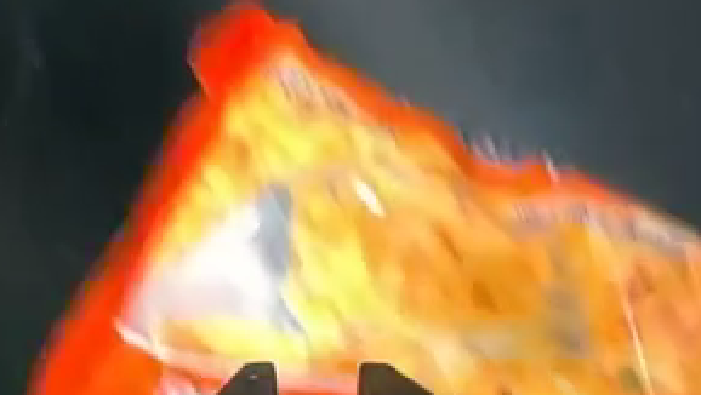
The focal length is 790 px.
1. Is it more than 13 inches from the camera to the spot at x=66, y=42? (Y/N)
N
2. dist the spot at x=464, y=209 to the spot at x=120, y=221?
2.8 inches
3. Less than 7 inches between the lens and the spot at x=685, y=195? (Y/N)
Y
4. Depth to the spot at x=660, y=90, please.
5.9 inches
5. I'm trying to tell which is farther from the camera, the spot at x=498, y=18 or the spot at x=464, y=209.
the spot at x=498, y=18
